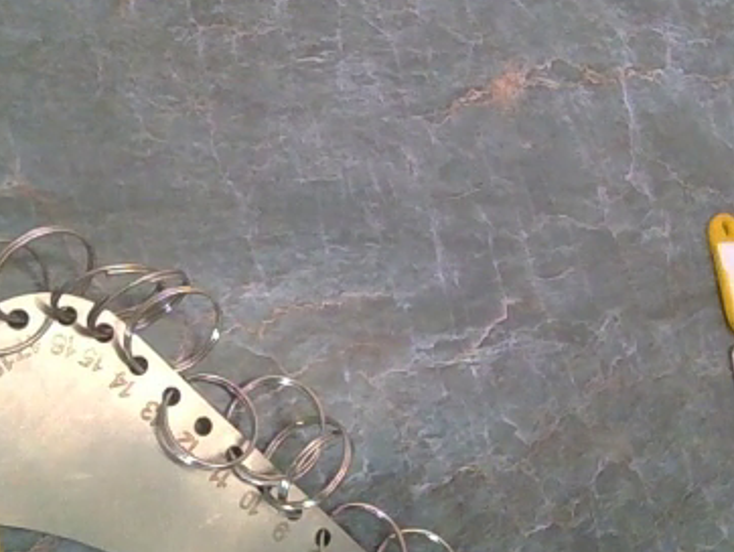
Roughly how much farther back than the surface at <96, 524> is the yellow tag near <724, 277> (centimetres)? No need to be exact.
Roughly 13 cm

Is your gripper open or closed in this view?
I can't tell, because no gripper fingers are visible in the photo.

Am I right that the surface at <507, 481> is closer to the camera than the surface at <98, 469>, or not? (yes/no)
No

How far does the surface at <96, 212> lie from the point of view of this shot (centimetres)? No need to be exact.
Roughly 18 cm

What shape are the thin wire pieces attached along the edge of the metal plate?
They are round rings.

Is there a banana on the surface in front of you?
No, there isn't.

